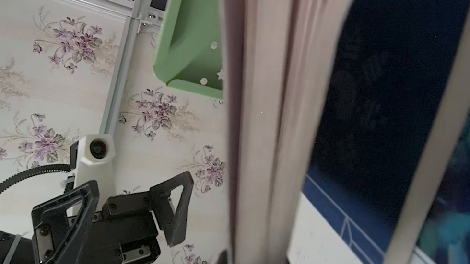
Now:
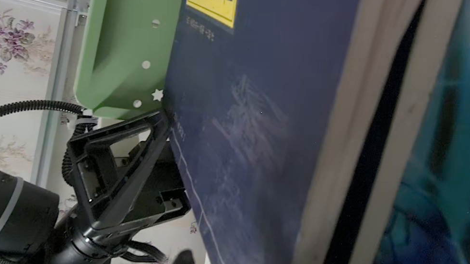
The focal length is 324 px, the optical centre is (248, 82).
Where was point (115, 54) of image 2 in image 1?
[188, 34]
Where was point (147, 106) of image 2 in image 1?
[212, 84]
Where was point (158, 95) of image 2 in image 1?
[222, 75]
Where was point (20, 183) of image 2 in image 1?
moved
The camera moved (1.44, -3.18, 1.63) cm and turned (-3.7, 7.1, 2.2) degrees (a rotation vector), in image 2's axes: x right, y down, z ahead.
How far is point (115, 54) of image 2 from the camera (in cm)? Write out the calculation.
Same point in image 1: (188, 34)
Lens distortion: small
With the camera's turn undone = (188, 34) rotated by (3.7, -7.1, -2.2) degrees = (142, 14)
Disparity in y = 14 - 54 = -40 px
Pixels from centre = 14 - 82 = -68 px
Depth = (focal length × move down - pixels from centre × move ahead) / disparity = (324 × (-3.18) - (-68) × 1.63) / (-40) = (-1030.32 - (-110.84)) / (-40) = -919.48 / (-40) = 23.0 cm
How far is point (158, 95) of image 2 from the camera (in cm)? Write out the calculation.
Same point in image 1: (222, 75)
Lens distortion: small
With the camera's turn undone = (222, 75) rotated by (3.7, -7.1, -2.2) degrees = (180, 55)
Disparity in y = 55 - 95 = -40 px
Pixels from centre = 55 - 82 = -27 px
Depth = (focal length × move down - pixels from centre × move ahead) / disparity = (324 × (-3.18) - (-27) × 1.63) / (-40) = (-1030.32 - (-44.01)) / (-40) = -986.31 / (-40) = 24.7 cm
